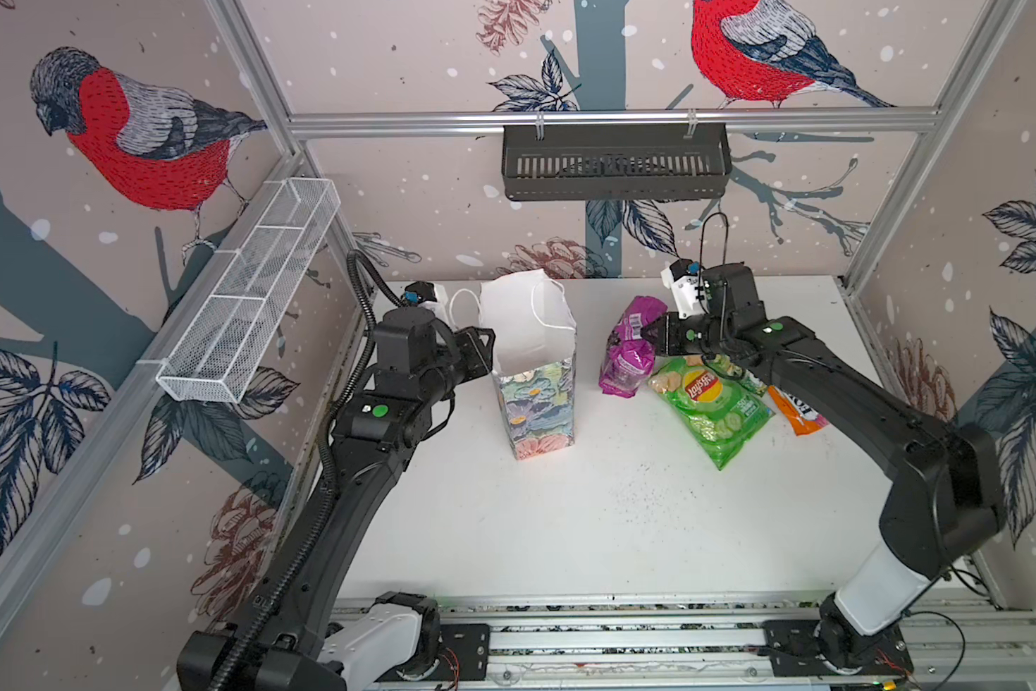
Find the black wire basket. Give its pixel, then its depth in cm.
(569, 161), 108.0 cm
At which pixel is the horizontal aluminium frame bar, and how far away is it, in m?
(299, 117), 0.946 m
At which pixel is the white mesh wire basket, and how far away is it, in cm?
(215, 357), 71.5 cm
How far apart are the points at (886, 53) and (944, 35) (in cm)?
8.4
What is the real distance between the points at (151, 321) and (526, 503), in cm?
61.0
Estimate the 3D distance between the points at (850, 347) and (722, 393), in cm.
37.1
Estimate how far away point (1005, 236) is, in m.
0.80
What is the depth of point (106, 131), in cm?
62.2
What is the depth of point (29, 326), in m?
0.53
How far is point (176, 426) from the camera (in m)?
0.72
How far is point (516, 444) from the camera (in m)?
0.92
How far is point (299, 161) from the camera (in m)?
0.97
